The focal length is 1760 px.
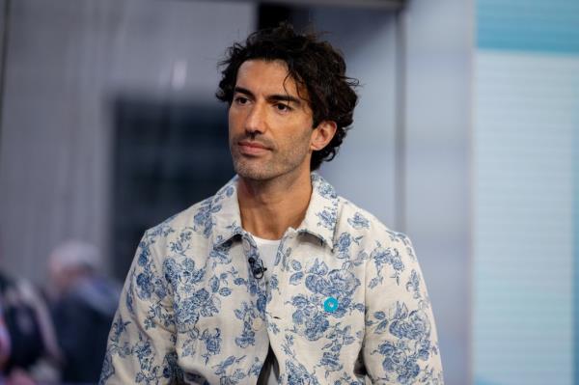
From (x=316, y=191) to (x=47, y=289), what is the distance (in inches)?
123

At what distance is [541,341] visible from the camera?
6219mm

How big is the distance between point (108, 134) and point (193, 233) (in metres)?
3.12

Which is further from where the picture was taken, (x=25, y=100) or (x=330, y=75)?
(x=25, y=100)

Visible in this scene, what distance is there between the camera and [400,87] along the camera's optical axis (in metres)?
7.73

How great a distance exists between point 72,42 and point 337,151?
275 centimetres

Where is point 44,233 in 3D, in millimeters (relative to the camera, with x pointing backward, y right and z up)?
(-7117, -989, -168)

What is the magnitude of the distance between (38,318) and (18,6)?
4.21 ft

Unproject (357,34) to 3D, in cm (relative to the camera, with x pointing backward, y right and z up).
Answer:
(-782, 30, 70)

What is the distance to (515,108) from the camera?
6305mm

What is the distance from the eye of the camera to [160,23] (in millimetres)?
7426

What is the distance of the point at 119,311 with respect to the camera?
4215 mm

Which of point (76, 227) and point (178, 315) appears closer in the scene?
point (178, 315)

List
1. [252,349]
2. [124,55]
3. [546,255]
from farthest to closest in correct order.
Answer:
1. [124,55]
2. [546,255]
3. [252,349]

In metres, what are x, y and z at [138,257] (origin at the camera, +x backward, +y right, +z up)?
(-4.19, -0.36, -0.15)

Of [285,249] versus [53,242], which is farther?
[53,242]

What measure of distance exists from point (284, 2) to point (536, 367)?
82.8 inches

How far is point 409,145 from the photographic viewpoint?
7551 millimetres

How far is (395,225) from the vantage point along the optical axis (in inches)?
303

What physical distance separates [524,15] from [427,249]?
1.18 metres

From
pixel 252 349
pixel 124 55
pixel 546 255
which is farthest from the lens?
pixel 124 55

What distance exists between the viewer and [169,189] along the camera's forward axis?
739 cm

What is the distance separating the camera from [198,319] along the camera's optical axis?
3988 millimetres
